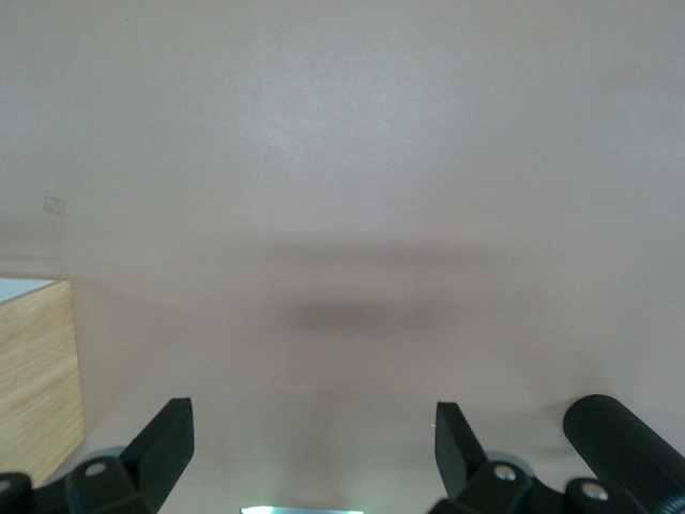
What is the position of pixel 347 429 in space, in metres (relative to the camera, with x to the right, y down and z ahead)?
(0.003, 0.259, 0.624)

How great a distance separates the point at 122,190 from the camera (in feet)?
1.806

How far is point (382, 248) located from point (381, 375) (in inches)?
7.39

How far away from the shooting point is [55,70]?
20.45 inches

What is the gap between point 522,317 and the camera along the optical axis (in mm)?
583

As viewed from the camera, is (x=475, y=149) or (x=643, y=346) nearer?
(x=475, y=149)

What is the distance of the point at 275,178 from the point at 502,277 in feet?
1.106

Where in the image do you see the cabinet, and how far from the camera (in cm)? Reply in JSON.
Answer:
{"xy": [37, 374], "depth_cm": 52.7}

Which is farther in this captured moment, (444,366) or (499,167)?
(444,366)

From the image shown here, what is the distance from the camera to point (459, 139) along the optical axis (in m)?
0.533

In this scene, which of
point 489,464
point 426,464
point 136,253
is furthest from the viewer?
point 426,464

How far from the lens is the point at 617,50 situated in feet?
1.669

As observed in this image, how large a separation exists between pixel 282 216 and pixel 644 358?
0.558 metres

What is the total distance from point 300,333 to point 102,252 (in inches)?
11.67

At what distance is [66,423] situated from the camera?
1.927 feet

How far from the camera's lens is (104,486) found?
104mm

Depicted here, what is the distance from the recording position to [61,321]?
1.853ft

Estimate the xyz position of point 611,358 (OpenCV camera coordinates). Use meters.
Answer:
(0.387, 0.144, 0.595)
